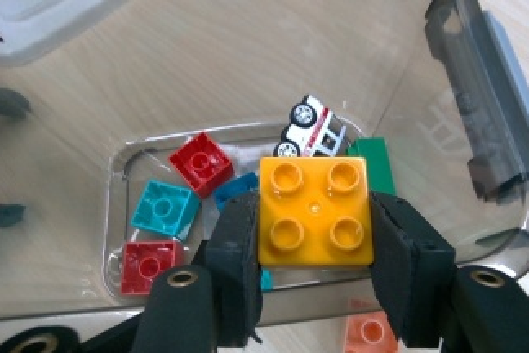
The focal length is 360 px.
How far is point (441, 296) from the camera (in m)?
0.069
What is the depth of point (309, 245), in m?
0.092
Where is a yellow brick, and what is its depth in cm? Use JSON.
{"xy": [314, 211], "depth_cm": 9.7}
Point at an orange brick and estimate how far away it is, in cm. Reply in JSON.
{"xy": [371, 335], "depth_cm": 20.4}
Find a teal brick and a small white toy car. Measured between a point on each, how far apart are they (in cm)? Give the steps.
Teal brick: pixel (165, 206), depth ≈ 23.2 cm
Small white toy car: pixel (314, 125), depth ≈ 22.7 cm
Difference in the image plane ≈ 11.0 cm
Depth difference = 23.2 − 22.7 = 0.5 cm
Straight-line distance = √(difference in the image plane² + depth difference²) = √(11.0² + 0.5²) = 11.0 cm
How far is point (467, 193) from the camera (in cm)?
15.1
